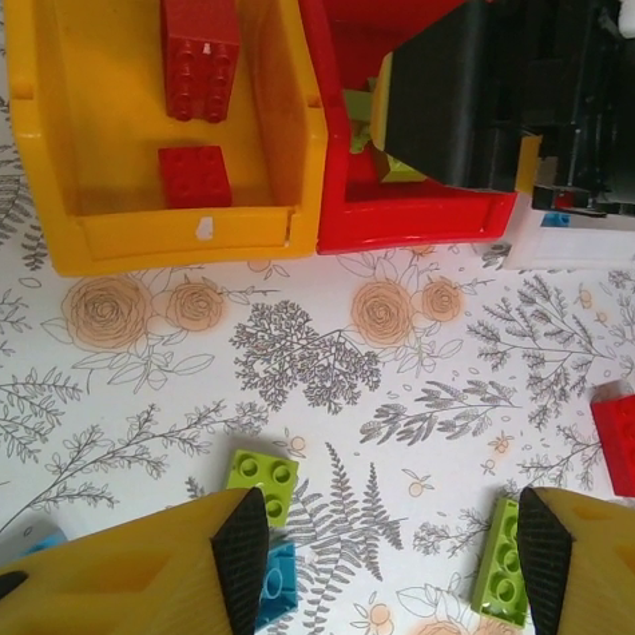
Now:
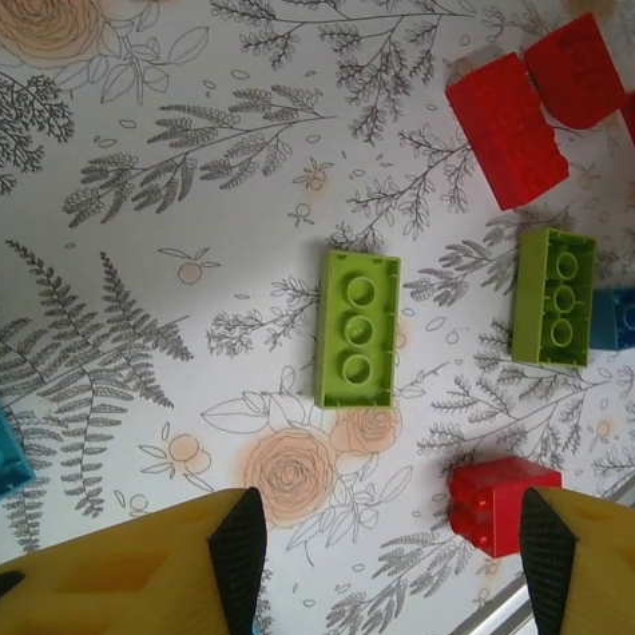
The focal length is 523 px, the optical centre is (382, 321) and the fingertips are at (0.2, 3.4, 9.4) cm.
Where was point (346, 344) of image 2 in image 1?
[501, 568]
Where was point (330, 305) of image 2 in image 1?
[499, 537]
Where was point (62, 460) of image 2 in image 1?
[308, 598]
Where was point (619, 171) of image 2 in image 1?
out of view
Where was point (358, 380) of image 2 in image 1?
[505, 598]
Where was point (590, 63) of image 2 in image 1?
out of view
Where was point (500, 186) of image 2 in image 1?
[619, 479]
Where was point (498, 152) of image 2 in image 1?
[622, 455]
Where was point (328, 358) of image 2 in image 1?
[489, 576]
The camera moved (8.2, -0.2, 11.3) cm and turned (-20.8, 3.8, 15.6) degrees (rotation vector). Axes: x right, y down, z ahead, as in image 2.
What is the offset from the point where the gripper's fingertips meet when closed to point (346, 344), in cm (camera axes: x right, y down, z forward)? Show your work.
Match in image 1: (501, 568)
Lens distortion: small
Without the rotation = (501, 568) rotated by (20.8, -3.8, -15.6) degrees = (488, 331)
Disparity in x = 488 - 346 = 142 px
Pixels from centre = 488 - 382 = 106 px
Depth = (focal length * move right - pixels from centre * move ahead) / disparity = (523 * 8.2 - 106 * 11.3) / 142 = (4288.6 - 1197.8) / 142 = 3090.8 / 142 = 21.8 cm
Right of the camera = (x - centre x) * depth / focal length = (346 - 382) * 21.8 / 523 = -1.5 cm
Down from the camera = (y - centre y) * depth / focal length = (344 - 321) * 21.8 / 523 = 1.0 cm
Offset = (right, down, depth) - fingertips = (-1.5, 1.0, 21.8) - (0.2, 3.4, 9.4) = (-1.7, -2.4, 12.4) cm
Between the fingers? no
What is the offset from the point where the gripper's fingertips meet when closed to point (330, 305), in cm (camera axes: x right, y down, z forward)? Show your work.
Match in image 1: (499, 537)
Lens distortion: small
Without the rotation = (499, 537) rotated by (20.8, -3.8, -15.6) degrees = (481, 306)
Disparity in x = 481 - 330 = 151 px
Pixels from centre = 481 - 382 = 99 px
Depth = (focal length * move right - pixels from centre * move ahead) / disparity = (523 * 8.2 - 99 * 11.3) / 151 = (4288.6 - 1118.7) / 151 = 3169.9 / 151 = 21.0 cm
Right of the camera = (x - centre x) * depth / focal length = (330 - 382) * 21.0 / 523 = -2.1 cm
Down from the camera = (y - centre y) * depth / focal length = (305 - 321) * 21.0 / 523 = -0.6 cm
Offset = (right, down, depth) - fingertips = (-2.1, -0.6, 21.0) - (0.2, 3.4, 9.4) = (-2.3, -4.0, 11.6) cm
Between the fingers? no
